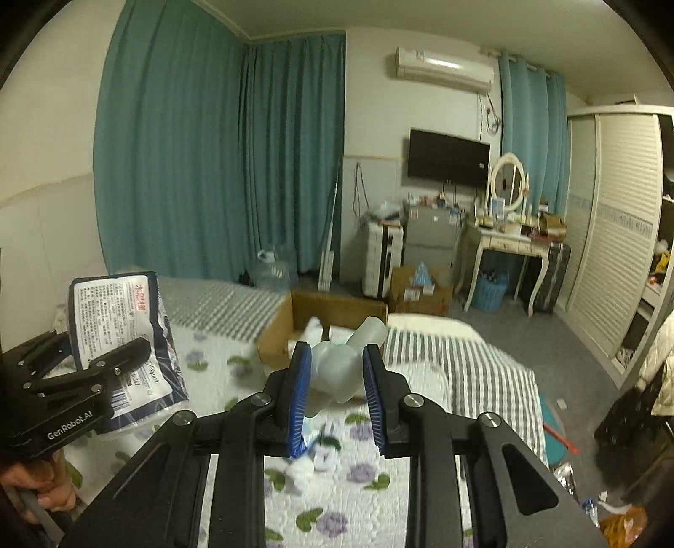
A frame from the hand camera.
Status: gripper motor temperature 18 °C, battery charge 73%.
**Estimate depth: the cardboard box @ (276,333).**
The picture puts the cardboard box @ (276,333) at a depth of 0.520 meters.

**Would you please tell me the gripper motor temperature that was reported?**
The reported gripper motor temperature is 18 °C.

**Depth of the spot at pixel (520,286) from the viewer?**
The spot at pixel (520,286) lies at roughly 2.154 meters from the camera.

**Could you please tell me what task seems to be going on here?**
Sorting items on a bed

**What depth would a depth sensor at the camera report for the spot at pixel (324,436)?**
The distance between the lens and the spot at pixel (324,436) is 0.391 meters.

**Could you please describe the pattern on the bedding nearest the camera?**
It has purple flowers and green leaves on a white background.

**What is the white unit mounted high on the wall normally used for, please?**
Cooling or heating the room

